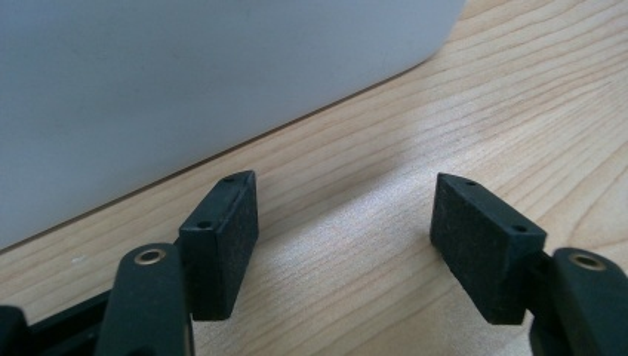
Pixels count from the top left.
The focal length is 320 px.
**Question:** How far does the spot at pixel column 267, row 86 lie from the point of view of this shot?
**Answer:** Around 10.3 cm.

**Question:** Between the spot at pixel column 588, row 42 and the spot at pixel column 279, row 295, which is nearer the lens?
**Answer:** The spot at pixel column 279, row 295.

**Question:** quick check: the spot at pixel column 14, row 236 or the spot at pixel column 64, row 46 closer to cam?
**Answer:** The spot at pixel column 64, row 46.

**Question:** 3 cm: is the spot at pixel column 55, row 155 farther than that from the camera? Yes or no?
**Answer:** Yes.

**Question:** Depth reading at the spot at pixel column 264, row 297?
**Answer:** Around 9.7 cm.

